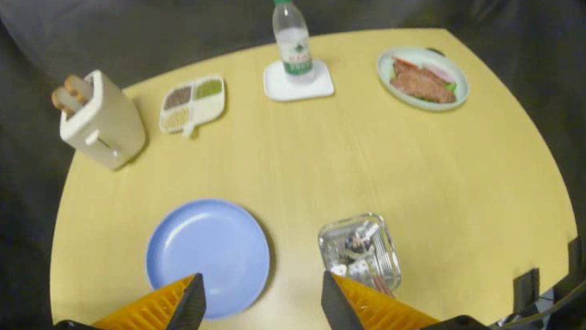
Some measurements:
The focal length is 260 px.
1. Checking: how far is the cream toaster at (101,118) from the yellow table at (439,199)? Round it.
60 centimetres
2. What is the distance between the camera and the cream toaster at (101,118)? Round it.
39 centimetres
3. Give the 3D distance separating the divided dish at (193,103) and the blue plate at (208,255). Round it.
38 centimetres
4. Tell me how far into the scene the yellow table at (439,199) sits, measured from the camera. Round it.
35 centimetres
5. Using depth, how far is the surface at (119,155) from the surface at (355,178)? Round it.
47 centimetres
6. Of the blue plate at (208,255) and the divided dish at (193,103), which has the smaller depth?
the blue plate
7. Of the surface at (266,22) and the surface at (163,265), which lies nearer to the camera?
the surface at (163,265)
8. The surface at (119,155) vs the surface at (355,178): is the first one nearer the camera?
nope
